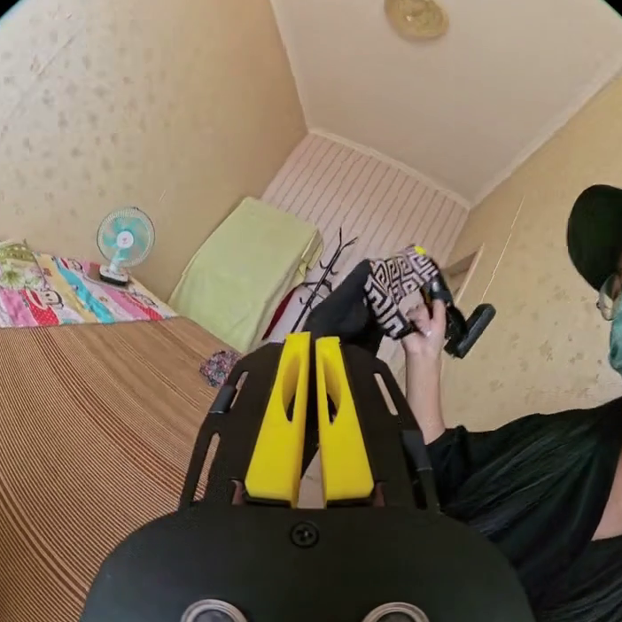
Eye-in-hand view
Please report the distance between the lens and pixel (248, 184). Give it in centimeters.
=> 249.2
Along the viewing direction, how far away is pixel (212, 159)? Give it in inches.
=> 74.1
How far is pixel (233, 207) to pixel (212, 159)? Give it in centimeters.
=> 64.7
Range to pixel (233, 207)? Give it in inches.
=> 98.0
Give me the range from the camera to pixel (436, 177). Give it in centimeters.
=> 252.3
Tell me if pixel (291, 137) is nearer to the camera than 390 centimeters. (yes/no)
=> Yes.
